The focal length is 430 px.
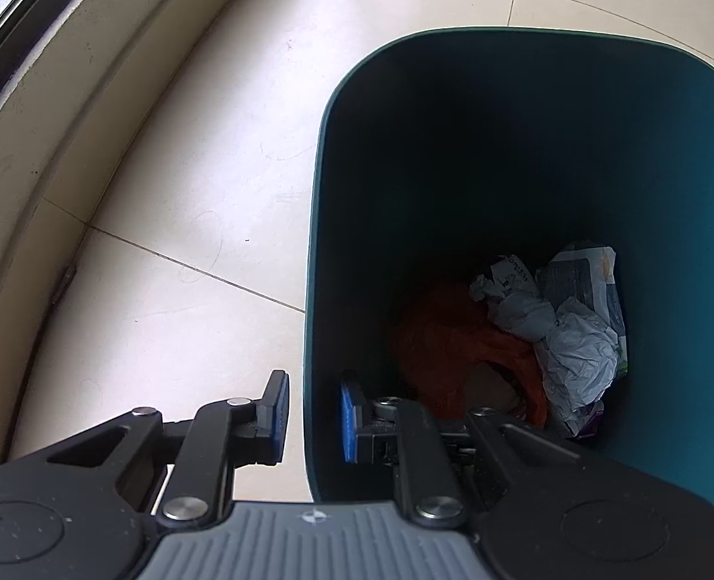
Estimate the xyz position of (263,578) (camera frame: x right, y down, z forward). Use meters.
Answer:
(-0.012, 0.038, 0.047)

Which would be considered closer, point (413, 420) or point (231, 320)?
point (413, 420)

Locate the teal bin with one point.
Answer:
(693,193)

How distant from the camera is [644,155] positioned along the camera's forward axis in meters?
0.19

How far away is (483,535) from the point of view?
55 millimetres

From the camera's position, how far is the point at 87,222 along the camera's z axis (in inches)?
17.93

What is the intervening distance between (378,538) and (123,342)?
1.422 feet

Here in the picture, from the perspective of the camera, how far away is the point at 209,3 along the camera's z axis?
49.5 cm

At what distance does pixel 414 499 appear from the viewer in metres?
0.07

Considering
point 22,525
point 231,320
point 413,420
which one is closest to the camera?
point 22,525

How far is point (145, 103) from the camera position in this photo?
0.47 metres

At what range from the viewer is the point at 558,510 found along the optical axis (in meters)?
0.06

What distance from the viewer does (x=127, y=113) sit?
1.497ft

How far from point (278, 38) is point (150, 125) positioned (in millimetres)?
200

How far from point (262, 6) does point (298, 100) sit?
0.21 m

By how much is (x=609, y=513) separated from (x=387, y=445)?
0.200ft

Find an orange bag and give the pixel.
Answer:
(456, 349)

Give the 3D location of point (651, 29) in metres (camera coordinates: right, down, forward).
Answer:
(0.408, -0.349, 0.400)
